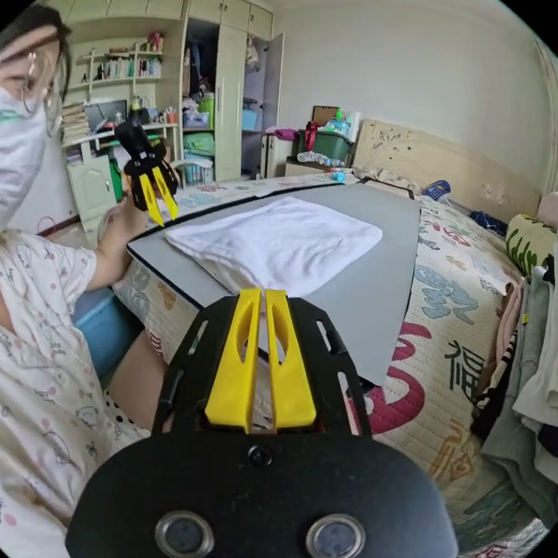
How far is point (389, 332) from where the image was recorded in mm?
239

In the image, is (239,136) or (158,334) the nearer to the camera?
(158,334)

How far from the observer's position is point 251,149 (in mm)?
3008

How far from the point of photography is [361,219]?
1.894 ft

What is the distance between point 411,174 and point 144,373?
2.660 metres

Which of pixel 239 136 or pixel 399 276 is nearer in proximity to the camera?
pixel 399 276

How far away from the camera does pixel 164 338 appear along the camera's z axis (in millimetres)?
336

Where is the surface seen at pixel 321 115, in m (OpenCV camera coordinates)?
(0.567, -2.093, 2.223)

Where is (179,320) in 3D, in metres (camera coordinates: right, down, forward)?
(-0.153, 0.062, 0.295)

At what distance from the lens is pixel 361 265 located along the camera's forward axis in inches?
14.39

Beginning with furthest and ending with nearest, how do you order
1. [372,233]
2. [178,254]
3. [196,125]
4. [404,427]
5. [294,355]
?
[196,125] > [372,233] > [178,254] > [404,427] > [294,355]

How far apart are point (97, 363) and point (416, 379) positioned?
2.902 ft

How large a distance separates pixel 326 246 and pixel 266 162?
2658mm

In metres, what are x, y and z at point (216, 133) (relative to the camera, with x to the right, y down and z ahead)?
(-0.770, -1.911, 2.305)

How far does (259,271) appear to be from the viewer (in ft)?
0.931

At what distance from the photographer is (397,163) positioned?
1.923 meters

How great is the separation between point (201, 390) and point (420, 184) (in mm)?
2601

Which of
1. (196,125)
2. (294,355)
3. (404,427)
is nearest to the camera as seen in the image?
(294,355)

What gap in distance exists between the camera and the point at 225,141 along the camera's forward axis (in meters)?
2.464

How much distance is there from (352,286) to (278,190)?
0.677 metres

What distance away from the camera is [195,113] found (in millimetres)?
1994

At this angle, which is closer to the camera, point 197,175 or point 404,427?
point 404,427

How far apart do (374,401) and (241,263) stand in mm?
234
